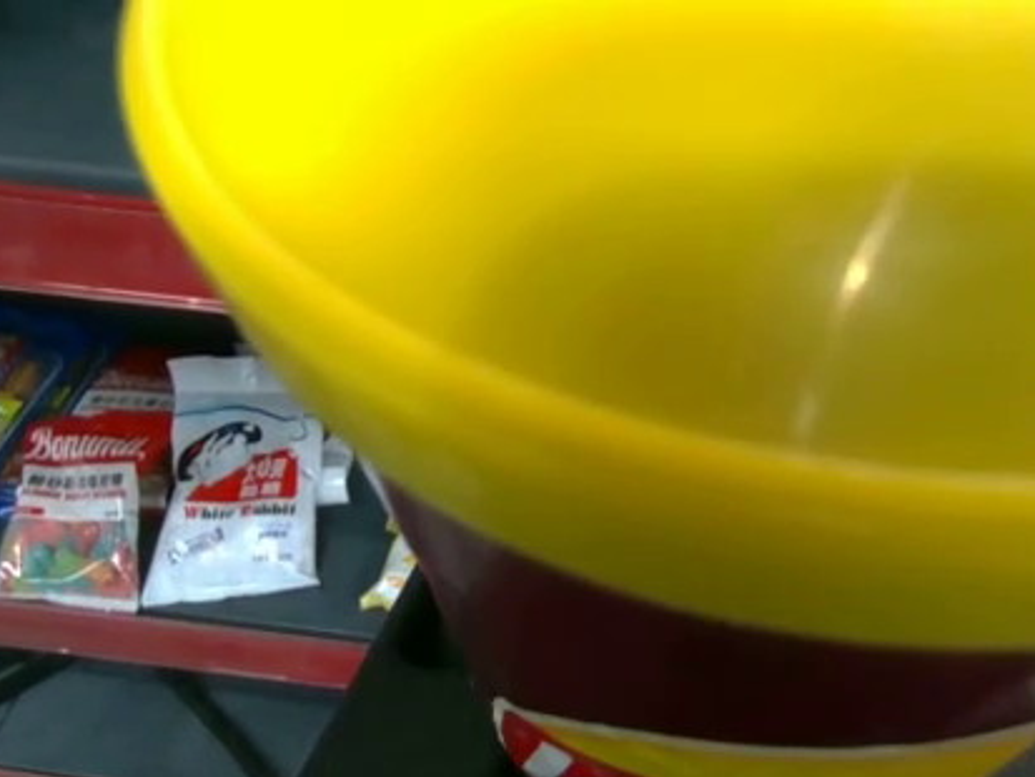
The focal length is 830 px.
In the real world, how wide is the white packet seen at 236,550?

about 115 millimetres

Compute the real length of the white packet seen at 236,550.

about 207 millimetres

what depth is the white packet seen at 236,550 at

about 660 millimetres

